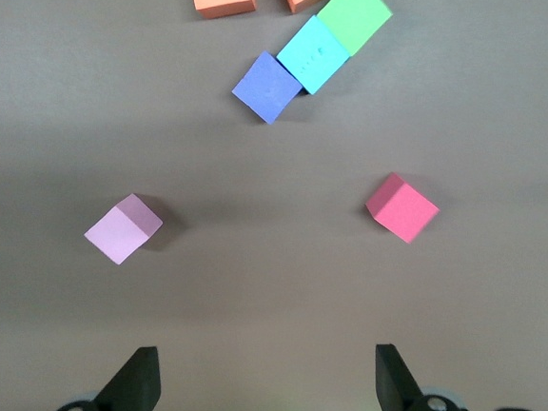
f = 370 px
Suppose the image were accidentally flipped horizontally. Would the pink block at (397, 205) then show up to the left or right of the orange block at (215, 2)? left
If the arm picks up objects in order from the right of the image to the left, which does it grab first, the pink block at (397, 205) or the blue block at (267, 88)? the pink block
